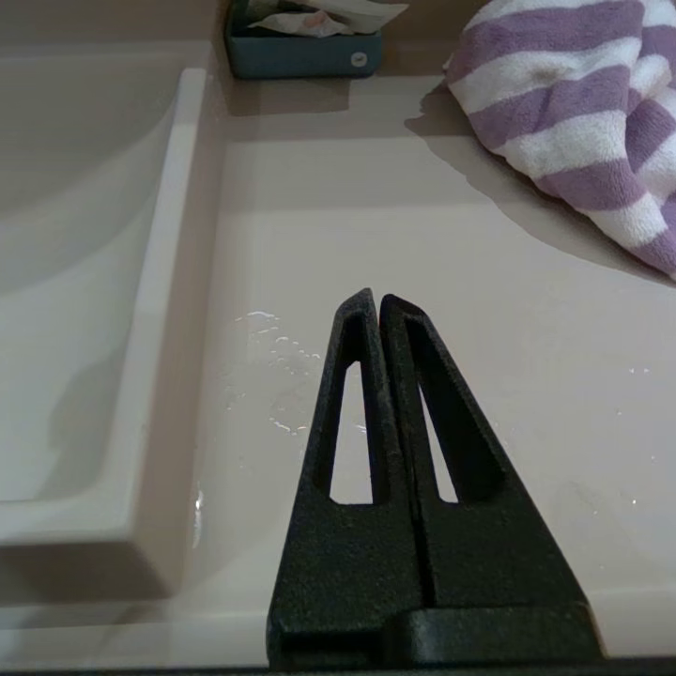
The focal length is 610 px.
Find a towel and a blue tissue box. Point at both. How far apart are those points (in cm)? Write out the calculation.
Towel: pixel (576, 73), depth ~ 33.1 cm
Blue tissue box: pixel (271, 54), depth ~ 43.1 cm
Offset in the image plane ~ 18.7 cm
Depth offset = 43.1 - 33.1 = 10.0 cm
Distance = sqrt(offset in the image plane**2 + depth offset**2) = sqrt(18.7**2 + 10.0**2) = 21.2 cm
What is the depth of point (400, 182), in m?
0.39
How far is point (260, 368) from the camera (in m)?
0.30
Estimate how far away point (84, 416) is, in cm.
30.7
